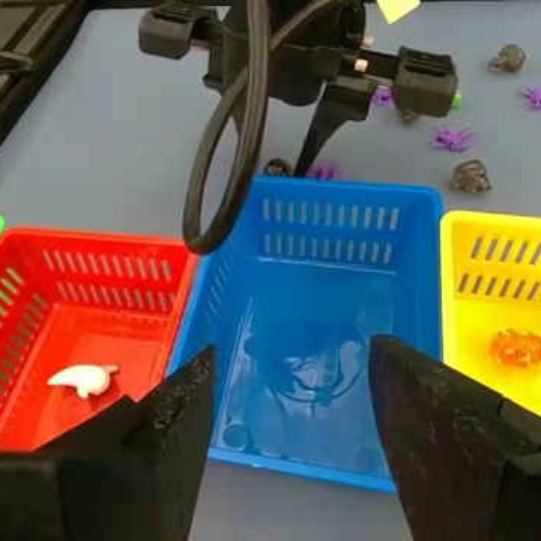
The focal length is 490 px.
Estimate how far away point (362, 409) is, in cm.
24.1
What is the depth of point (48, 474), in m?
0.035
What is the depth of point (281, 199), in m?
0.271
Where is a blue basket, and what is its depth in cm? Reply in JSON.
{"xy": [317, 278], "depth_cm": 29.0}
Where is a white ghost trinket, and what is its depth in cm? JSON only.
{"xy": [84, 376], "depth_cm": 25.5}
